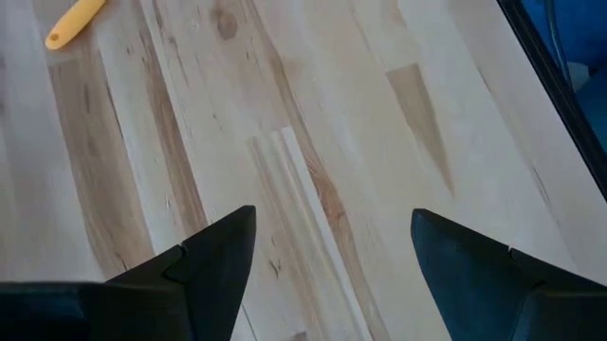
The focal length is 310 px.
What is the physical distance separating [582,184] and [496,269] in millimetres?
284

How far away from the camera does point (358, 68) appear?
0.895 feet

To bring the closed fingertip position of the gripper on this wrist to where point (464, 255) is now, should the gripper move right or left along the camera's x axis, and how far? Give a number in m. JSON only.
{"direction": "right", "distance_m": 0.029}

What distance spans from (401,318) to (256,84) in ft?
0.732

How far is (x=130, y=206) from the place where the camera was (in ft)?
0.783

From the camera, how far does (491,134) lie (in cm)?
26.9

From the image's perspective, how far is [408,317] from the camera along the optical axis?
0.235 metres

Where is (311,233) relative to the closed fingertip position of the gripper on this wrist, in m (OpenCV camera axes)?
(-0.005, 0.029, 0.134)

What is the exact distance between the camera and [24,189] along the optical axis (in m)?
0.236

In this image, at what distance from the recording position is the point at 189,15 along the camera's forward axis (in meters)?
0.273

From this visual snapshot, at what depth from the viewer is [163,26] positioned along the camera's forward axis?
269 millimetres

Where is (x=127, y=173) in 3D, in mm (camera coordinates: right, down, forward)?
(-142, 1, 243)

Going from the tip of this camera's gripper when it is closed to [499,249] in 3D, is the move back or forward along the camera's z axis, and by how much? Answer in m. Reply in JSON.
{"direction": "back", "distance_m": 0.037}

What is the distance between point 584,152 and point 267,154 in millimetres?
280

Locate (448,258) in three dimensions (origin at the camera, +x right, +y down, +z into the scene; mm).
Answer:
(39, 23, 83)

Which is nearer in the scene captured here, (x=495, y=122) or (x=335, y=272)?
(x=335, y=272)

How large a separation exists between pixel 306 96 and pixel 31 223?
0.237 m

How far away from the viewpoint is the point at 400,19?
28.5 centimetres

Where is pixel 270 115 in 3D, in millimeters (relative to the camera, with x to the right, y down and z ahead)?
(-29, -49, 260)

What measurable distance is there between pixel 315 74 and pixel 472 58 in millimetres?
148

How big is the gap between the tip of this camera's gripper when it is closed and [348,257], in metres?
0.142

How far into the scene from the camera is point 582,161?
0.883 ft

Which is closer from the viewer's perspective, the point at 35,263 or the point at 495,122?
the point at 35,263

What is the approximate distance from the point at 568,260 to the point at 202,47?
358 mm
